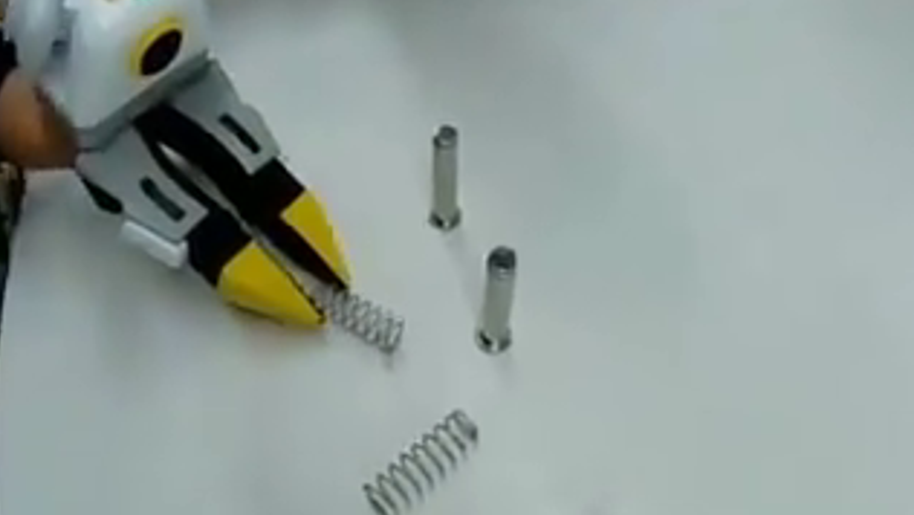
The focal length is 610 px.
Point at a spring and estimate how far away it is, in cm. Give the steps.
Position in the image: (403, 484)
Edges: (374, 510), (471, 424)
Span in the image = √((471 − 374)² + (510 − 424)²) = 130 px
True span ≈ 5.4 cm
Distance = focal length × true span ÷ span in the image = 610 × 5.4 ÷ 130 = 25.3 cm
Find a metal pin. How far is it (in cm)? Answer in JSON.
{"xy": [501, 267], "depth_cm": 22.8}
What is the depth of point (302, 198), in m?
0.26
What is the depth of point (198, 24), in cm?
20.6
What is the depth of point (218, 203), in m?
0.24
